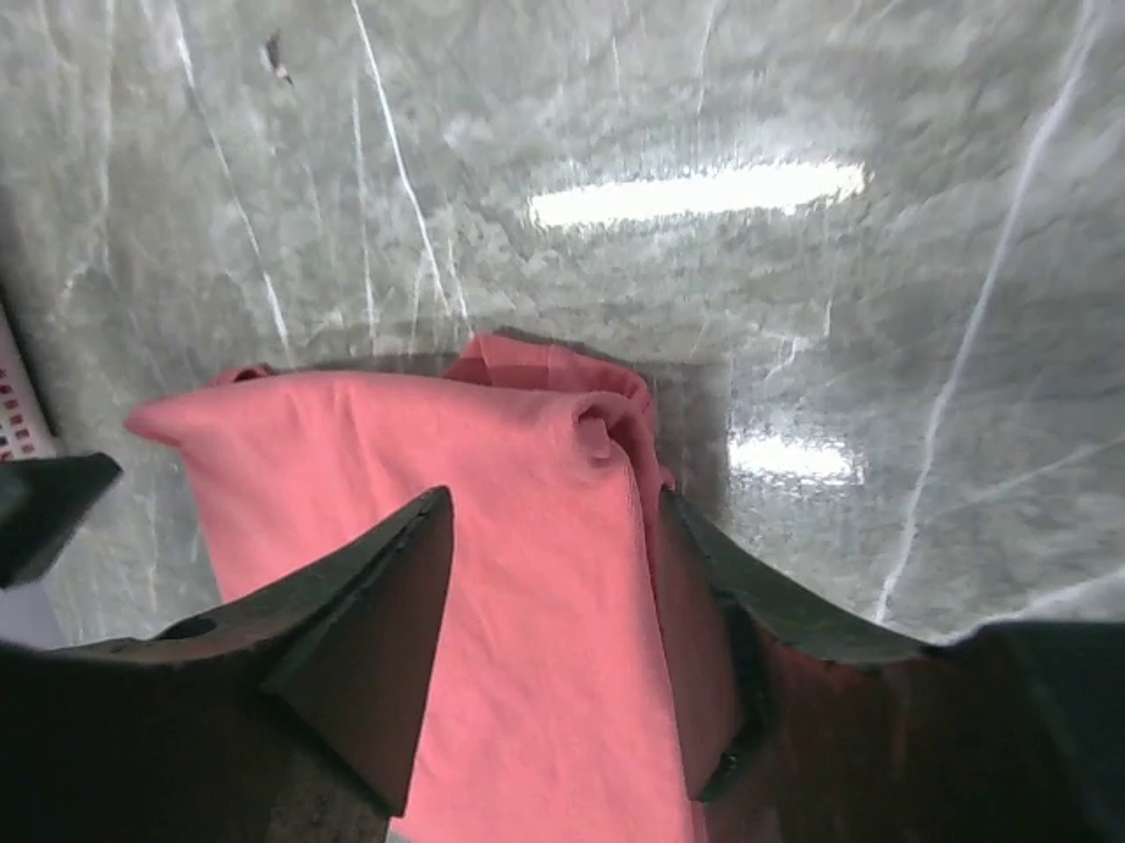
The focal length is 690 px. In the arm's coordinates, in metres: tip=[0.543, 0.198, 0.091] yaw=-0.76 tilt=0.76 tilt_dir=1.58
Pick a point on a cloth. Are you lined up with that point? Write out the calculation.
Cloth: pixel (549, 742)
Spot straight below the gripper: (648, 440)
Offset right in the image: about -0.032 m
Offset up in the image: about -0.117 m
Image right, in the arm's axes = (cos(yaw), sin(yaw)) = (cos(-0.76), sin(-0.76)) = (0.725, -0.689)
Image up, in the arm's axes = (-sin(yaw), cos(yaw)) = (0.689, 0.725)
Move = offset right * image right + offset up * image up = -0.032 * (0.725, -0.689) + (-0.117) * (0.689, 0.725) = (-0.104, -0.063) m
New position = tip + move = (0.543, 0.198) + (-0.104, -0.063) = (0.439, 0.135) m
Distance to move = sqrt((-0.104)^2 + (-0.063)^2) = 0.122 m
Lined up (within 0.02 m)? 0.122 >= 0.02, so no
